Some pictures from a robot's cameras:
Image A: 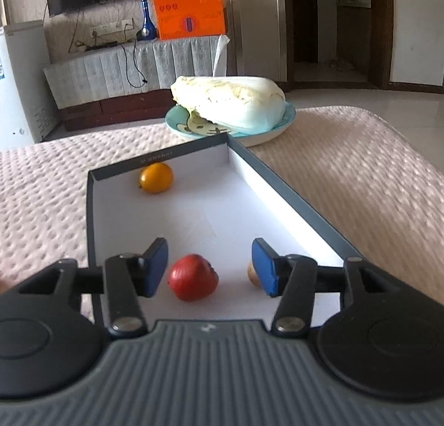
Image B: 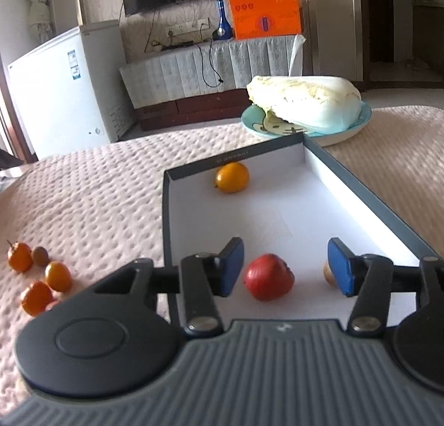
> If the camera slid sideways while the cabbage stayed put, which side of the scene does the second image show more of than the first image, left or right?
left
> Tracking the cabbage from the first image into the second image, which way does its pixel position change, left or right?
right
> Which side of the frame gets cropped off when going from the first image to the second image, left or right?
right
